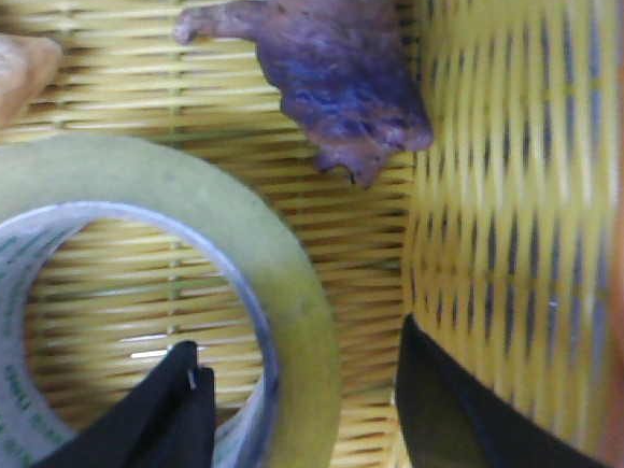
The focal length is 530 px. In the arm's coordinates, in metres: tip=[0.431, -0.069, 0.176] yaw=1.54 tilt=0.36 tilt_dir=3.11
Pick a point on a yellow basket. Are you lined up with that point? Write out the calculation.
Yellow basket: pixel (481, 234)
Where the gripper would land: (306, 376)
Gap right in the image ≈ 0.047 m
Gap up in the image ≈ 0.030 m
Image right, in the arm's axes = (cos(yaw), sin(yaw)) = (cos(1.54), sin(1.54)) = (0.031, 1.000)
Image up, in the arm's axes = (-sin(yaw), cos(yaw)) = (-1.000, 0.031)
Move = gap right × image right + gap up × image up = 0.047 × (0.031, 1.000) + 0.030 × (-1.000, 0.031) = (-0.029, 0.048) m
New position = tip + move = (0.431, -0.069) + (-0.029, 0.048) = (0.402, -0.021) m
Length of the move = √((-0.029)² + 0.048²) = 0.056 m
Lined up (within 0.02 m)? 0.056 ≥ 0.02, so no
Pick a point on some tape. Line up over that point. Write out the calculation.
Tape: pixel (27, 196)
Where the gripper would land: (306, 376)
Gap right in the image ≈ -0.058 m
Gap up in the image ≈ 0.041 m
Image right, in the arm's axes = (cos(yaw), sin(yaw)) = (cos(1.54), sin(1.54)) = (0.031, 1.000)
Image up, in the arm's axes = (-sin(yaw), cos(yaw)) = (-1.000, 0.031)
Move = gap right × image right + gap up × image up = -0.058 × (0.031, 1.000) + 0.041 × (-1.000, 0.031) = (-0.043, -0.057) m
New position = tip + move = (0.431, -0.069) + (-0.043, -0.057) = (0.388, -0.126) m
Length of the move = √((-0.043)² + (-0.057)²) = 0.071 m
Lined up already (within 0.02 m)? 0.071 ≥ 0.02, so no
